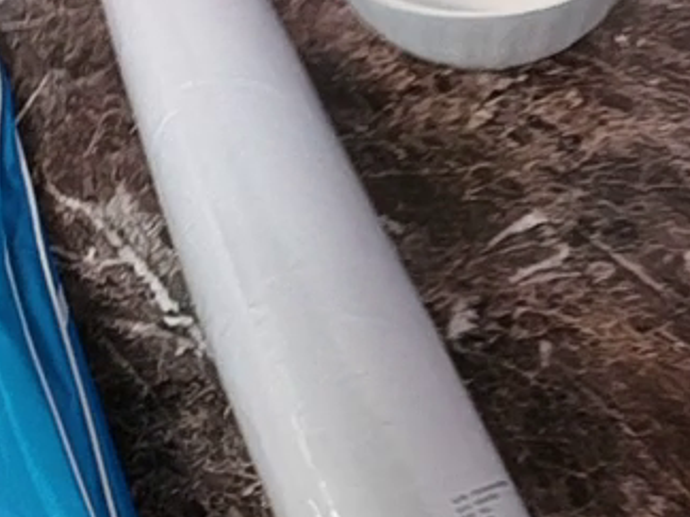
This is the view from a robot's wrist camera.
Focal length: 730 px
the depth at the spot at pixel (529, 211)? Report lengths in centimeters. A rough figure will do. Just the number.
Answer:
26
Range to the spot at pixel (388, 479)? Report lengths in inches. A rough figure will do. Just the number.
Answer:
7
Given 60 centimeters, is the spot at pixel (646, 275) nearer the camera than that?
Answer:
yes
